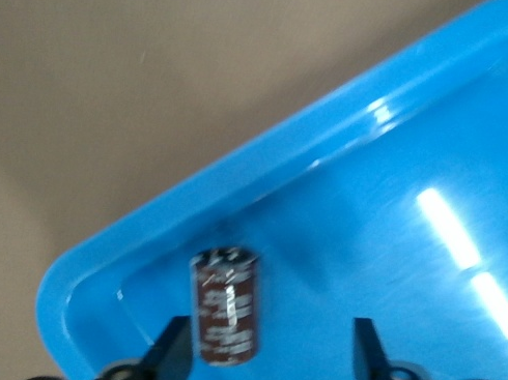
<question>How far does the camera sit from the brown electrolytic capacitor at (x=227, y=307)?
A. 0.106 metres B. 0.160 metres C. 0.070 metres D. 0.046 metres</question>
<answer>B.</answer>
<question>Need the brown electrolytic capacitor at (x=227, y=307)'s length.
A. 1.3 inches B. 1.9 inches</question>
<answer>B.</answer>
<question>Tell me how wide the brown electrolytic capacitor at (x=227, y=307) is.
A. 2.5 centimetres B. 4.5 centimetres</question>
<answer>A.</answer>
